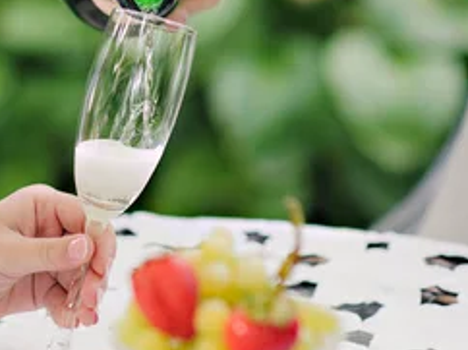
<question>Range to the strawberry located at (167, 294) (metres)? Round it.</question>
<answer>0.90</answer>
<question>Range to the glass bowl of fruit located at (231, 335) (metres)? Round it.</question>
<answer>0.89</answer>
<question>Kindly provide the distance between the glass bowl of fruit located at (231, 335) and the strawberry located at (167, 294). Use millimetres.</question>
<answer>34</answer>
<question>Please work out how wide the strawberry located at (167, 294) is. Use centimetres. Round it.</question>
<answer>4</answer>
